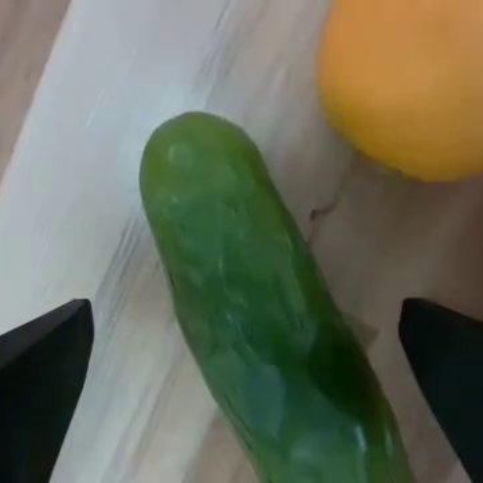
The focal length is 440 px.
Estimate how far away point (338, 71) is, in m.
0.093
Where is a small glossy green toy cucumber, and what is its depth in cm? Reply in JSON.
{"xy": [275, 348], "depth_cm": 10.7}
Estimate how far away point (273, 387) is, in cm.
10.8
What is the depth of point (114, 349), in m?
0.148
